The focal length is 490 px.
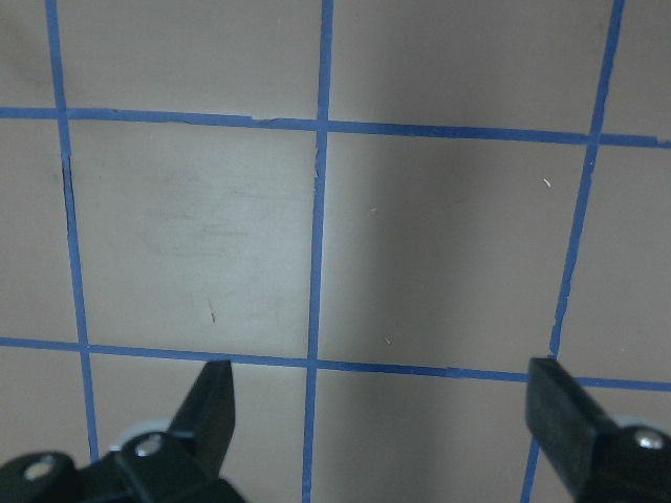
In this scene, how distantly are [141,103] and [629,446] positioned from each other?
1.483 ft

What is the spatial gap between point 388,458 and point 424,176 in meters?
0.304

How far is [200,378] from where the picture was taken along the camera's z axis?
0.428ft

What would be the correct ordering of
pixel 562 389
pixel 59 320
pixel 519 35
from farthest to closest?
pixel 59 320 > pixel 519 35 > pixel 562 389

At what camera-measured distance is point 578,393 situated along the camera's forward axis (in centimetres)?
12.0

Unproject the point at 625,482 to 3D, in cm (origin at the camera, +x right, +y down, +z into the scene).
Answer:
(4.7, 3.9, 8.1)

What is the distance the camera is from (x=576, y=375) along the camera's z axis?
1.611ft

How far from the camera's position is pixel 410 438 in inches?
20.47

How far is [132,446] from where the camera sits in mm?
97

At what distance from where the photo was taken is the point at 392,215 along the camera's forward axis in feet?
1.499

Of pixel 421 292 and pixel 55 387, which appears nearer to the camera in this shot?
pixel 421 292

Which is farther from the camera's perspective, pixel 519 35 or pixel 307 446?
pixel 307 446

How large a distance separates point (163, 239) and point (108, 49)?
175 mm

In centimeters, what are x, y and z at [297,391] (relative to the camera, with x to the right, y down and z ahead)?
(-4.9, 14.8, 51.2)

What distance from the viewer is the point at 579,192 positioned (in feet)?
1.452

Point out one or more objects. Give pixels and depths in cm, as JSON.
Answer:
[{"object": "table", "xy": [383, 420], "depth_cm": 51.6}]

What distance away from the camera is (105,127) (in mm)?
448

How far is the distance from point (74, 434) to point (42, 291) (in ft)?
0.549
